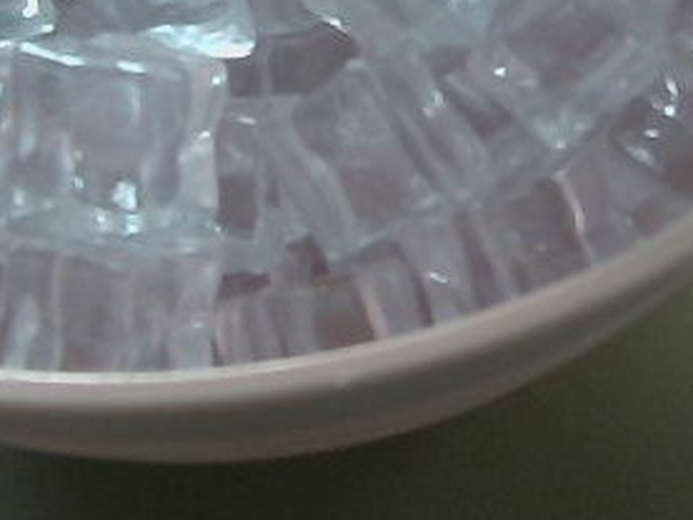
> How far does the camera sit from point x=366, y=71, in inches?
Roughly 5.9 in
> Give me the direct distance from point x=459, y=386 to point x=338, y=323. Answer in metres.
Roughly 0.022 m
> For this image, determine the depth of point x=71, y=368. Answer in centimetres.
Roughly 14.3 cm
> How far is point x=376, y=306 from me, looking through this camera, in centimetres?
Roughly 14.4 cm
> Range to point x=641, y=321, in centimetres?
Roughly 21.2 cm
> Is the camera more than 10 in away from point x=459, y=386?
Nope
